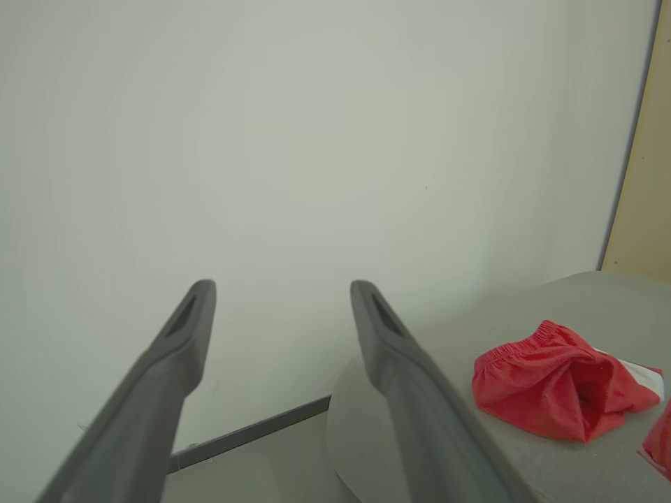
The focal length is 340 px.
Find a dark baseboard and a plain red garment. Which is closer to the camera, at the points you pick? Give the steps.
Dark baseboard: at (197, 453), depth ≈ 81.5 cm
Plain red garment: at (551, 385), depth ≈ 39.0 cm
Comparison: 39.0 < 81.5
Answer: plain red garment
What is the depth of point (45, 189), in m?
0.554
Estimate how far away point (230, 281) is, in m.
0.755
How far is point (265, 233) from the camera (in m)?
0.766
